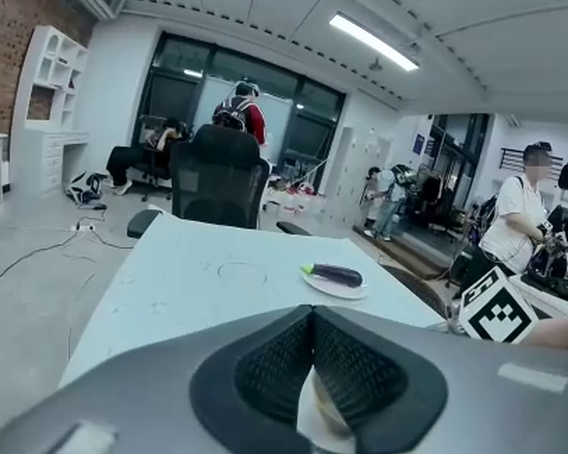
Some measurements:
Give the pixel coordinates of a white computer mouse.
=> Not in this picture.
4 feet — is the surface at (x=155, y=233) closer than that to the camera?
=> Yep.
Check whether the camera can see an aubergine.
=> Yep.
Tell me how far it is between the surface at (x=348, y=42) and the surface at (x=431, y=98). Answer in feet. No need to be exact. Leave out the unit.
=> 6
